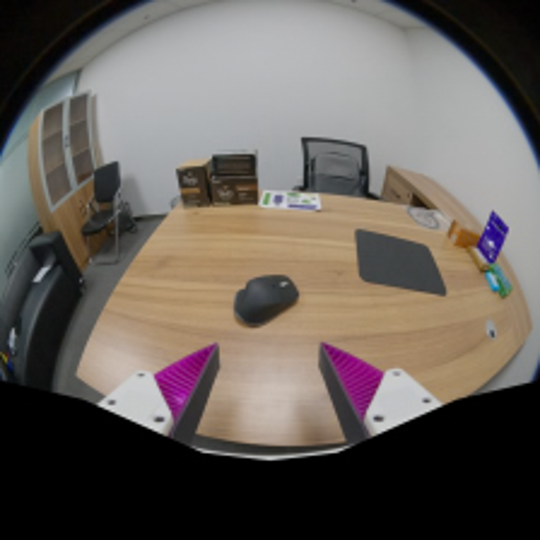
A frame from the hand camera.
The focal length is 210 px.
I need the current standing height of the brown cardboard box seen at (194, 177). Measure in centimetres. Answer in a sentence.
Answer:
In this pose, the height of the brown cardboard box seen at (194, 177) is 14.8 cm.
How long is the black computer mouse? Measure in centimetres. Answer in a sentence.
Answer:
From one end to the other, the black computer mouse is roughly 10.4 cm.
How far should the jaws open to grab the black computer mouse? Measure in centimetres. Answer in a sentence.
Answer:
The width across the black computer mouse works out to 7.2 cm.
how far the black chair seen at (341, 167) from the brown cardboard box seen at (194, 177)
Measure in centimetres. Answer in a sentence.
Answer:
The Euclidean distance from the black chair seen at (341, 167) to the brown cardboard box seen at (194, 177) measures 79.8 cm.
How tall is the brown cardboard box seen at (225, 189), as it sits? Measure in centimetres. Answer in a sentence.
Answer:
The brown cardboard box seen at (225, 189) stands 9.0 cm high.
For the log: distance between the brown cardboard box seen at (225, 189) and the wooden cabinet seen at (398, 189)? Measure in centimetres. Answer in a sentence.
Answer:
The actual distance between the brown cardboard box seen at (225, 189) and the wooden cabinet seen at (398, 189) is close to 118.1 cm.
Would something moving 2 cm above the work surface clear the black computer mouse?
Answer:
no
